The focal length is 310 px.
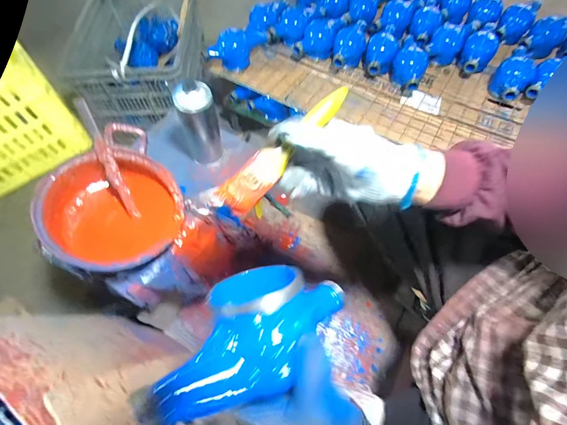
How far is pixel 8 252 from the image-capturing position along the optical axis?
0.85 m

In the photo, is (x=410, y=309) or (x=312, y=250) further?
(x=312, y=250)

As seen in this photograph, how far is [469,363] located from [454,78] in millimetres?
822

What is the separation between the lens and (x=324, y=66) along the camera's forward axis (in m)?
0.87

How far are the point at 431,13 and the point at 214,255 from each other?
930mm

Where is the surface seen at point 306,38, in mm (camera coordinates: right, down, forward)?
(63, -479, 849)

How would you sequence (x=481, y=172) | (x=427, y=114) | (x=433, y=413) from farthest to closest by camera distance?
(x=427, y=114)
(x=433, y=413)
(x=481, y=172)

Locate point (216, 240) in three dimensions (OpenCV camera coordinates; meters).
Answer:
(-0.133, 0.055, 0.611)

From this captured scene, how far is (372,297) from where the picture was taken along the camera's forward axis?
29.72 inches

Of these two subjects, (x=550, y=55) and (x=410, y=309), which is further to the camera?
(x=550, y=55)

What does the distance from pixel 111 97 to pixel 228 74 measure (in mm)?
342

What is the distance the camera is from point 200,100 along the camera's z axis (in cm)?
50.9

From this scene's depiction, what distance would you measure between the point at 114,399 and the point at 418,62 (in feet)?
3.12

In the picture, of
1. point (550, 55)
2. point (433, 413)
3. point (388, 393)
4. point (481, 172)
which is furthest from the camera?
point (550, 55)

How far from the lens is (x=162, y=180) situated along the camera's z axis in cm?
54.1

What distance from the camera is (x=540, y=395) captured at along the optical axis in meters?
0.24

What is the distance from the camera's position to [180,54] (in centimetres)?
81.9

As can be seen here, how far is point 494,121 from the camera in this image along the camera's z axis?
31.25 inches

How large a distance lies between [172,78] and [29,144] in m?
0.48

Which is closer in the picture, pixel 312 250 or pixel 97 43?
pixel 312 250

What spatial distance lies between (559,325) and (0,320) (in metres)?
0.60

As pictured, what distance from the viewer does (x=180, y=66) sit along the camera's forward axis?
81.4 cm

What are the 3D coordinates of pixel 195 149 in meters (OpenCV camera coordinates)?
(-0.182, -0.130, 0.635)
